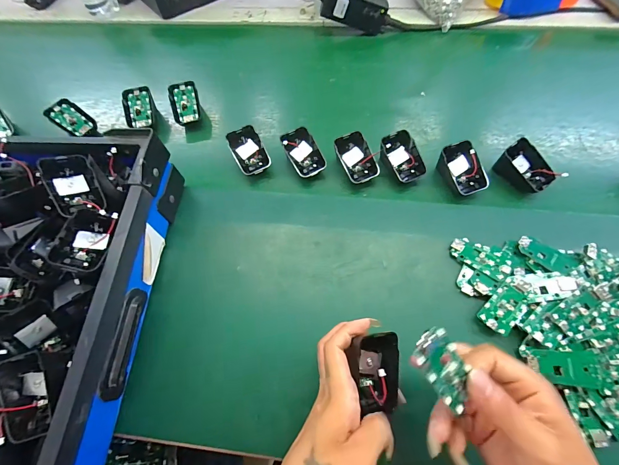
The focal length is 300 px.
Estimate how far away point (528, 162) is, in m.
0.378
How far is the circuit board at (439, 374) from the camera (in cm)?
20.9
